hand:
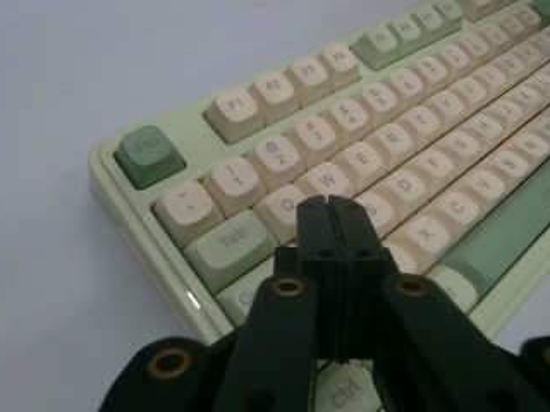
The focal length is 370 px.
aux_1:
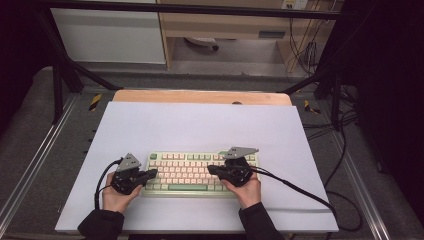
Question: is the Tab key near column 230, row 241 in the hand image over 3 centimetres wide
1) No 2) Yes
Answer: 1

